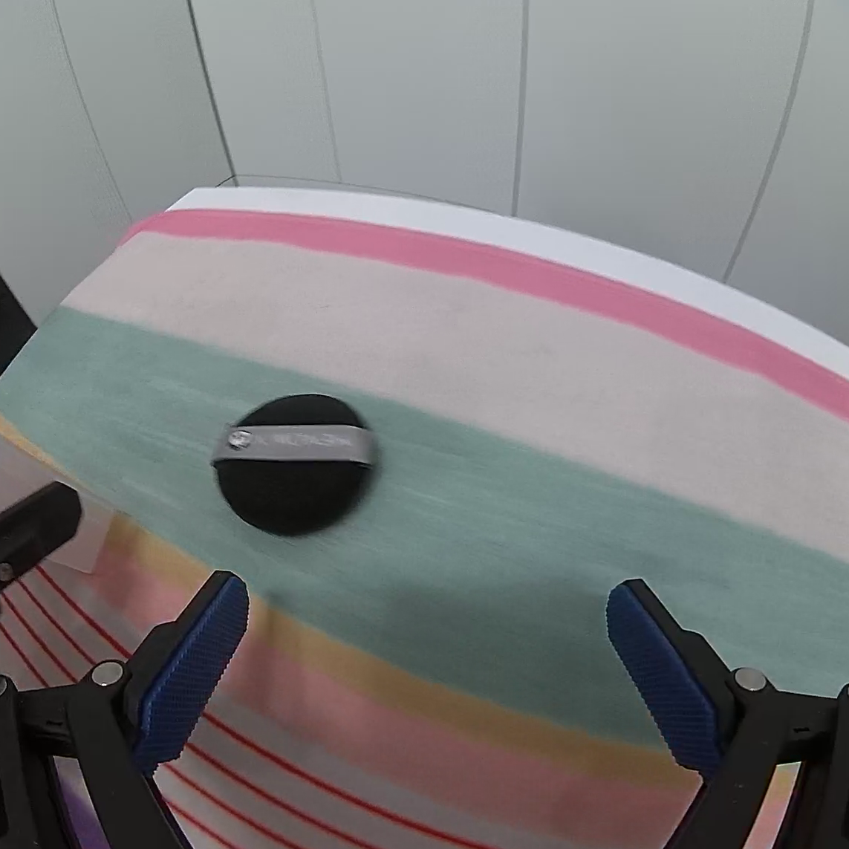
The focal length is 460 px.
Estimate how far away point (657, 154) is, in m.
0.611
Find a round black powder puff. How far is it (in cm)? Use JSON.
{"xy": [297, 466], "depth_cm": 14.2}
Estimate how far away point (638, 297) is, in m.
0.198
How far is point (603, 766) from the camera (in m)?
0.101
